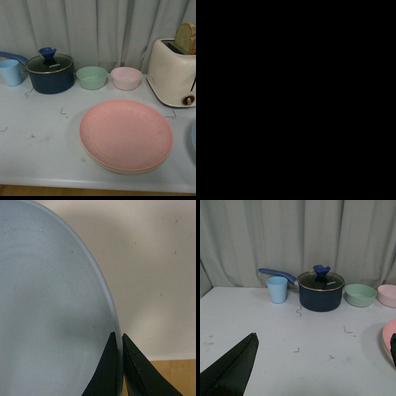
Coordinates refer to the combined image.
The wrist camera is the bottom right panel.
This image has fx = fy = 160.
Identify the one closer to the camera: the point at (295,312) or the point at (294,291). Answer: The point at (295,312)
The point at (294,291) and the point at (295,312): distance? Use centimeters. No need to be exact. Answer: ~15cm
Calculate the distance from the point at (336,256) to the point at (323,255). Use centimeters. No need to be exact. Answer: ~5cm
